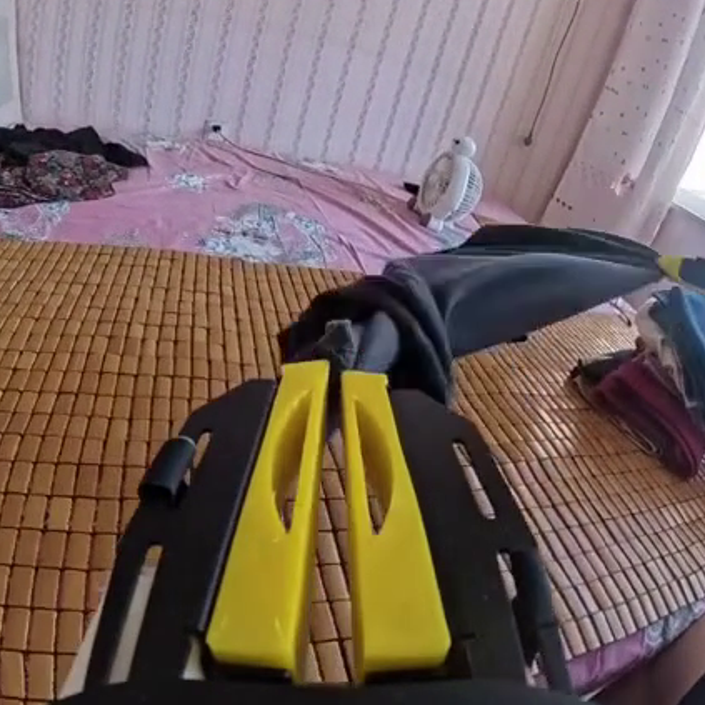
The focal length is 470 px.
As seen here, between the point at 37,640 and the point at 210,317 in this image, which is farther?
the point at 210,317

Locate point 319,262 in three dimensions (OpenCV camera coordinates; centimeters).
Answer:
(-9.0, -24.4, 125.4)

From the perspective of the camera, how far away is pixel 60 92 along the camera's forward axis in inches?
71.85

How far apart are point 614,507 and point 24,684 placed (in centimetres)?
89.2

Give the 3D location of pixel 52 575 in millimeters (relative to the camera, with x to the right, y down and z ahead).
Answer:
(-319, 236, 404)

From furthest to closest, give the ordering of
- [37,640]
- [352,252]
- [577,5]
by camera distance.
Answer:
[577,5] → [352,252] → [37,640]

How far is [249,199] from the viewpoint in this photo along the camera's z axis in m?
1.56

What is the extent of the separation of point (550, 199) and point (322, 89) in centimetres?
162.7

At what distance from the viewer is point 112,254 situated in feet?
3.29

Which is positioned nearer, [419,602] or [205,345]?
[419,602]

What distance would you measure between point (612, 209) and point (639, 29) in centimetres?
117.5

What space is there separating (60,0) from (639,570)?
2853mm

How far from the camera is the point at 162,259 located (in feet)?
3.38

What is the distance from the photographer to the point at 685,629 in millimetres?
586

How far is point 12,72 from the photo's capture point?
159.2 cm

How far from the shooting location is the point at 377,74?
7.193 feet

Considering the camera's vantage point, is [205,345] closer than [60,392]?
No

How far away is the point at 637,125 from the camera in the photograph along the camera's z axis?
7.397 feet

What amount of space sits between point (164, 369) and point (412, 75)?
87.11 inches

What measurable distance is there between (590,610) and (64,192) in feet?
5.19

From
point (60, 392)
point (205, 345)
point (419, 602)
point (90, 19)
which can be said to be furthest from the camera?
point (90, 19)

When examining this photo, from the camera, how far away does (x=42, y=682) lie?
0.31 m

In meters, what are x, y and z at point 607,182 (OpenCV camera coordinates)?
(1.521, -1.018, 2.466)
